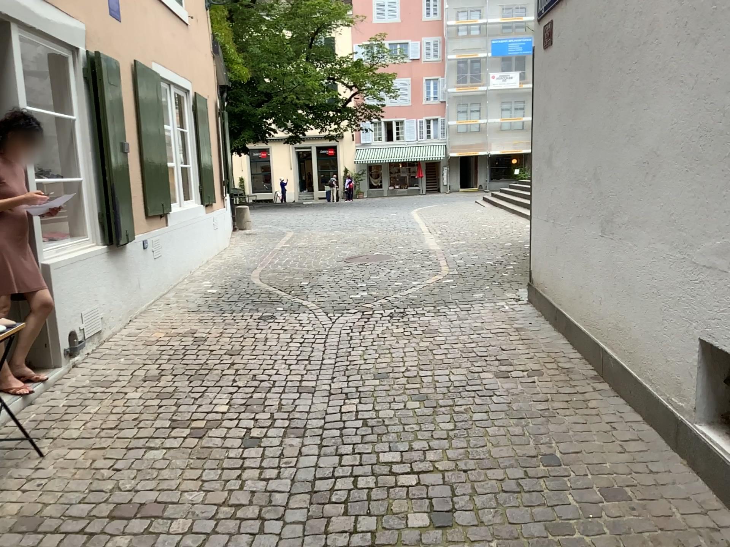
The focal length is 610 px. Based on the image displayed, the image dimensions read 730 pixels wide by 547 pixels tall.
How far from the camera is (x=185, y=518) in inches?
97.5

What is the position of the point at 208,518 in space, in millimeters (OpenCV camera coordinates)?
(-615, 999, 2477)

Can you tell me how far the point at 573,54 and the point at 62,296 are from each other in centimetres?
386

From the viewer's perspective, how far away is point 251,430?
128 inches

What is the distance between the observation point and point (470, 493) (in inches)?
99.8

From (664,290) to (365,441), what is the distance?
159 centimetres

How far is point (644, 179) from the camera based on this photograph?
290cm

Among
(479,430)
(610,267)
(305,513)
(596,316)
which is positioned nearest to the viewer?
(305,513)

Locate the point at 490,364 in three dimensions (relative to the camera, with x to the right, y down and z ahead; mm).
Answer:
(862, 597, 3982)

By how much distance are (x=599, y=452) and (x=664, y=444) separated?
0.32 m

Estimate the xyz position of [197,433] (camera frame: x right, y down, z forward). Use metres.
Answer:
(-0.86, 0.85, 3.23)

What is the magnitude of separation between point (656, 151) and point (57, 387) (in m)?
3.66

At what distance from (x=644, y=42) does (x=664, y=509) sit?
2082 mm

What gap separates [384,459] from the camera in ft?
9.43

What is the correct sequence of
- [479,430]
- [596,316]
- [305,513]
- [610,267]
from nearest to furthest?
[305,513], [479,430], [610,267], [596,316]

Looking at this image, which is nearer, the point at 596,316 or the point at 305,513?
the point at 305,513

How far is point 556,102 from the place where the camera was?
4.36m

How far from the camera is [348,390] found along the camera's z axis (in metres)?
3.74

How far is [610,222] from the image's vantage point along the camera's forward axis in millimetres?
3322

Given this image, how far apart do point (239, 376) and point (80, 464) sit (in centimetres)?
130

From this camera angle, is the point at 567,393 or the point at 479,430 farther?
the point at 567,393

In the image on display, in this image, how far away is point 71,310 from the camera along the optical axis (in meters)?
4.38
